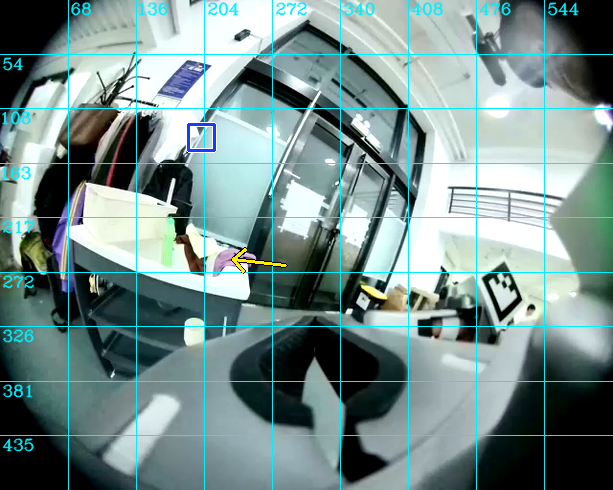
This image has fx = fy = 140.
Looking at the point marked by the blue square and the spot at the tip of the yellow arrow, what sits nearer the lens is the spot at the tip of the yellow arrow.
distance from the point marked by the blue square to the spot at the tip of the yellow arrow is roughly 1.43 m
